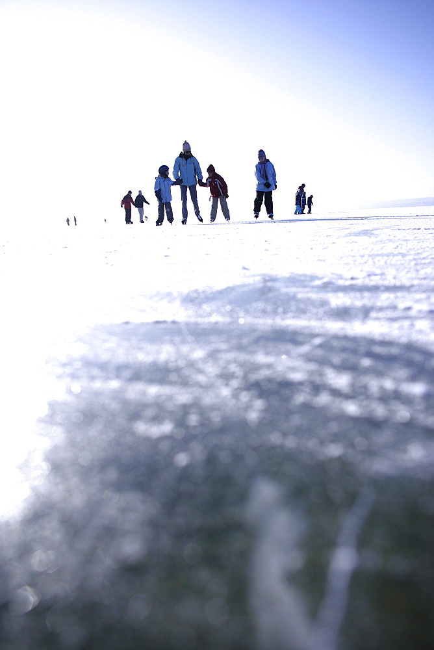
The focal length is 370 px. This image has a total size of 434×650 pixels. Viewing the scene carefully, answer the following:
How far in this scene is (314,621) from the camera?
1.49 feet

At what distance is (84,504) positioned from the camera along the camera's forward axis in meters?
0.65

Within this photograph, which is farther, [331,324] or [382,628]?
[331,324]

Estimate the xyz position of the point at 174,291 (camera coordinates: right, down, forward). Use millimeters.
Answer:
(-260, -205, 2270)

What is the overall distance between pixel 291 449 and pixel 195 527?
253 mm

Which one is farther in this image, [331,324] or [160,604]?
[331,324]

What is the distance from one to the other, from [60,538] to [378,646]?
46 centimetres

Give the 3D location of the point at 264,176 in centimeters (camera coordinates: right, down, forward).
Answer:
(106, -335, 838)

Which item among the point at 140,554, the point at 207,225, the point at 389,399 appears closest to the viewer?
the point at 140,554

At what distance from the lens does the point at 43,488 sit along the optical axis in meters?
0.69

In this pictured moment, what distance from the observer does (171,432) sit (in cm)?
84

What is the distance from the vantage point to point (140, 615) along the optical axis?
0.47m

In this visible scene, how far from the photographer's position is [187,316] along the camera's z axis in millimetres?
1745

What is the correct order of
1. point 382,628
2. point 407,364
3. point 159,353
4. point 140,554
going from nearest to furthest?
point 382,628 < point 140,554 < point 407,364 < point 159,353

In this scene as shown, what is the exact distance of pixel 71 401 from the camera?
102 centimetres

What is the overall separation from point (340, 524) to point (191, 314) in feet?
4.20

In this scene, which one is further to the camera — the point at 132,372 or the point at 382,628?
the point at 132,372

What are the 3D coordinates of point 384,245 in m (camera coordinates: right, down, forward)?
(1.57, -0.74, 3.47)

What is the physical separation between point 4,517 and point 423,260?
277cm

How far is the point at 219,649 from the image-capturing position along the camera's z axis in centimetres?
44

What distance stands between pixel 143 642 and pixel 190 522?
0.17 m

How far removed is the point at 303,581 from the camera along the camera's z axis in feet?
1.63

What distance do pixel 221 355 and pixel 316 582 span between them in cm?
80
